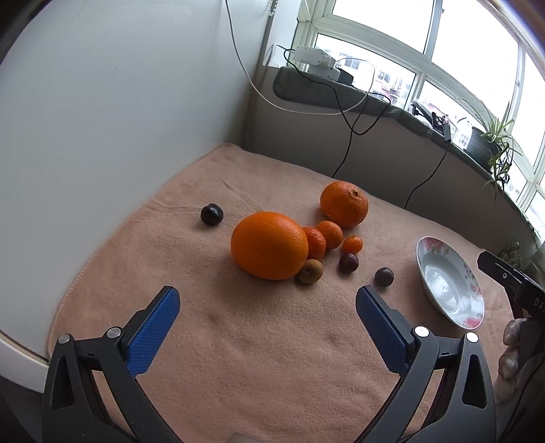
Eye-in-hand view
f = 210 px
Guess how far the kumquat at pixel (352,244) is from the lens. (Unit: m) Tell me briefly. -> It's roughly 0.252 m from the lens.
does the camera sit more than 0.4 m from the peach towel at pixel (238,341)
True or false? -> False.
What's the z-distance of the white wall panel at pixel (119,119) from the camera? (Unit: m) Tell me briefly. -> 0.142 m.
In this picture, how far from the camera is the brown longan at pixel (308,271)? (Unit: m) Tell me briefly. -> Around 0.204 m.
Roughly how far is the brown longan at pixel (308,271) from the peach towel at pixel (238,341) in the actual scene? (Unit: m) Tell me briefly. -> 0.096 m or so.
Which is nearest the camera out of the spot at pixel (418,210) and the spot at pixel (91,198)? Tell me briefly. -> I'd say the spot at pixel (91,198).
